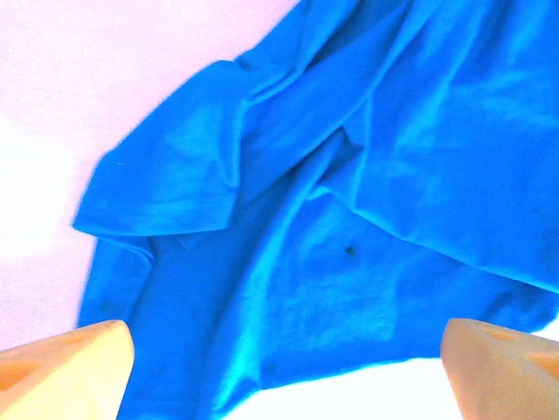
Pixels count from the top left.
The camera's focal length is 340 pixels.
The distance between the lens and point (348, 353) is 233 millimeters.
A straight line from point (177, 191) to point (420, 298) would be 175 millimeters long.
The z-distance from the camera to point (544, 59) is 230 millimeters.
